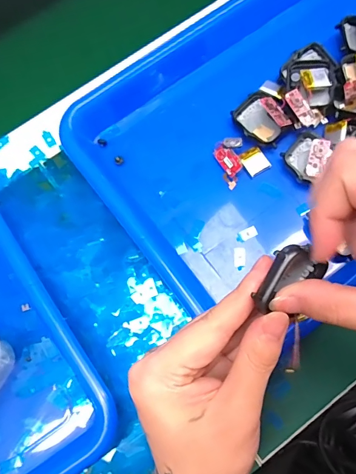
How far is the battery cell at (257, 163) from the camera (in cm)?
30.1
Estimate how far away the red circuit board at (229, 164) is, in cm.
29.7
